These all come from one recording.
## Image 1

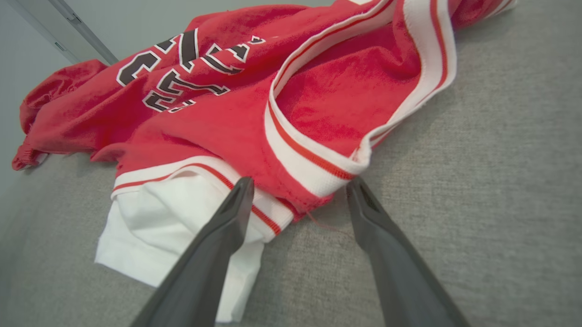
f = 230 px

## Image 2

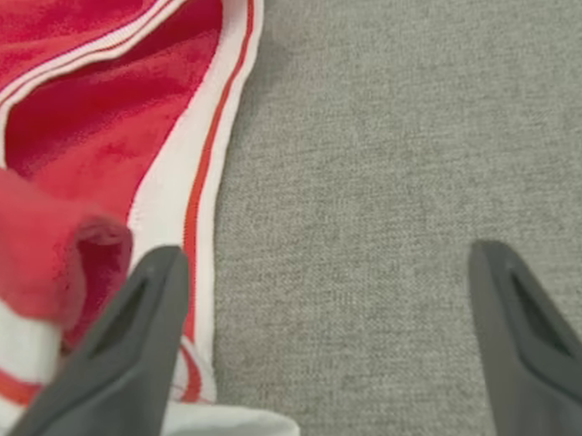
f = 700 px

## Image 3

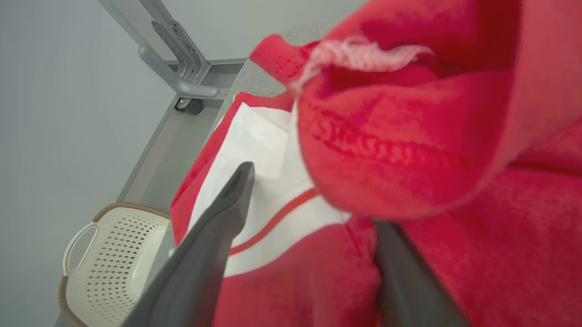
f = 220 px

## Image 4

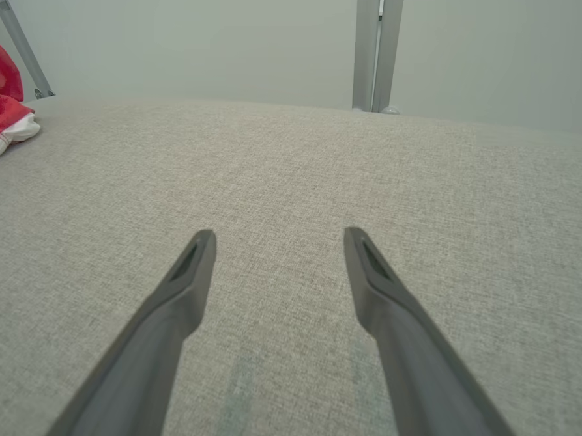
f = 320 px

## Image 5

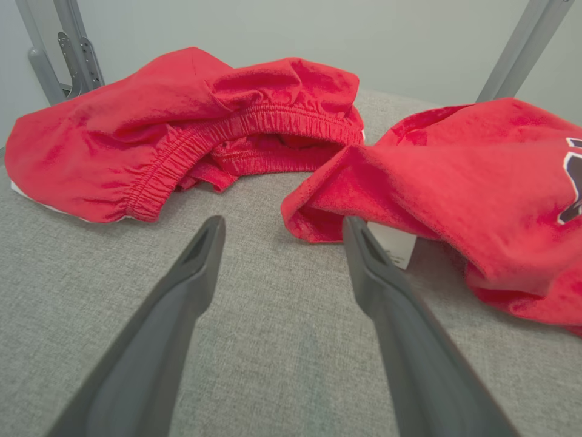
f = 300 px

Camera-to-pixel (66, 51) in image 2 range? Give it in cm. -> 22.6cm from the camera.
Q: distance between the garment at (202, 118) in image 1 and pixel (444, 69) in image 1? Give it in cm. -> That's roughly 15.7cm.
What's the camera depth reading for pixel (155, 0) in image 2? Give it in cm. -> Approximately 22.6cm.
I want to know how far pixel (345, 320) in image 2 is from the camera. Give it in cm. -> Depth: 15.6cm.
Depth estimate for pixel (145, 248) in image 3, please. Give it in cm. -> 56.1cm or so.
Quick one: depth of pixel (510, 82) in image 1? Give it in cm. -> About 11.5cm from the camera.
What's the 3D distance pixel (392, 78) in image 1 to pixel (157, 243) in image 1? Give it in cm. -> They're about 16.7cm apart.
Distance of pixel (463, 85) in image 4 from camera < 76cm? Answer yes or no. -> yes
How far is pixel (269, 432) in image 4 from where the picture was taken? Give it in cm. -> The camera is 11.8cm from pixel (269, 432) in image 4.
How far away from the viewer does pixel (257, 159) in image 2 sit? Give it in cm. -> Roughly 19.9cm.
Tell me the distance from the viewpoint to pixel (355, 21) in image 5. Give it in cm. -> Roughly 56.2cm.
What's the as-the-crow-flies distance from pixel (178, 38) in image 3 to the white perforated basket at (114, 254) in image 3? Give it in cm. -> That's roughly 62.9cm.
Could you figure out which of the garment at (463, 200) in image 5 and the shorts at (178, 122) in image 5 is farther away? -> That's the shorts.
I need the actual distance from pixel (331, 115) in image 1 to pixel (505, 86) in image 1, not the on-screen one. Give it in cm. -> Looks like 8.9cm.
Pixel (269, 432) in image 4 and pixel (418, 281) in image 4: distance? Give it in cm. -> Just about 9.4cm.
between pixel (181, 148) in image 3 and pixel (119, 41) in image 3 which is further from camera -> Probably pixel (181, 148) in image 3.
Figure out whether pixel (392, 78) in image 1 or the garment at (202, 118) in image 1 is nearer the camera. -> Pixel (392, 78) in image 1 is in front.
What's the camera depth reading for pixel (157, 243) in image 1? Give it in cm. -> I'd estimate 12.5cm.
